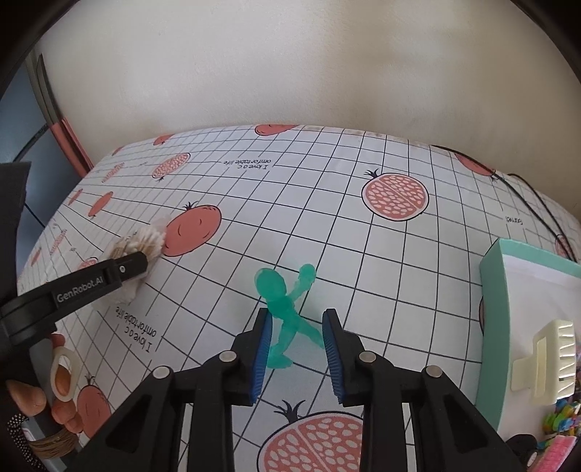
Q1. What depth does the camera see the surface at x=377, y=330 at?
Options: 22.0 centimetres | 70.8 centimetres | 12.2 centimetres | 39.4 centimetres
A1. 12.2 centimetres

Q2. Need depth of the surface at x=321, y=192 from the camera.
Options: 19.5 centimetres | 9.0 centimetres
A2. 19.5 centimetres

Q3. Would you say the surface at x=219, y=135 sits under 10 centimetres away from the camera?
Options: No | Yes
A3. No

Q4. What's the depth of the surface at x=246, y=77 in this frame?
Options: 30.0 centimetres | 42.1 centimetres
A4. 30.0 centimetres

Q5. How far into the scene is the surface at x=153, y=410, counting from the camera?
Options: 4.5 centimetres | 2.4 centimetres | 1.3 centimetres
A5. 4.5 centimetres

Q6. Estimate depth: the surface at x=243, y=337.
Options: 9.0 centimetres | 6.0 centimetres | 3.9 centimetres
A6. 9.0 centimetres

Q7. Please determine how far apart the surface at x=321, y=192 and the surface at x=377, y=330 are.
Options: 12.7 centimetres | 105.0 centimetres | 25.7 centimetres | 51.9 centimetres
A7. 12.7 centimetres

